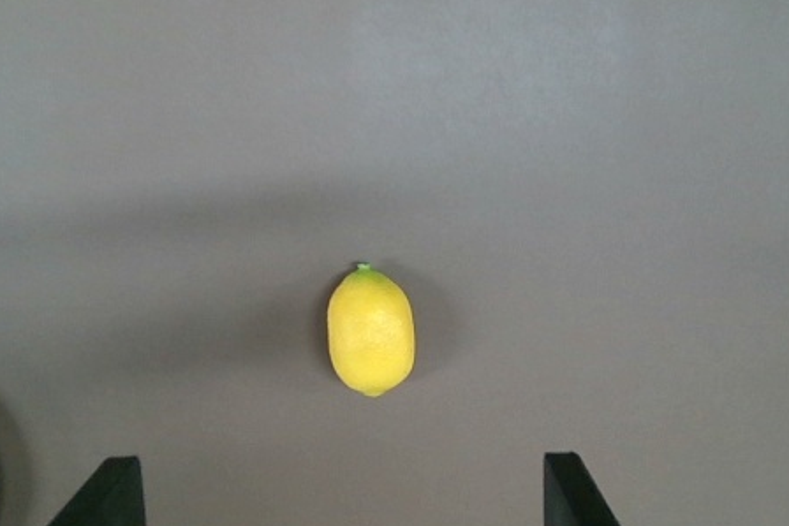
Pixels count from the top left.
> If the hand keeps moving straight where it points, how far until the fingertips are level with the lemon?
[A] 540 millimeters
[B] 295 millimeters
B
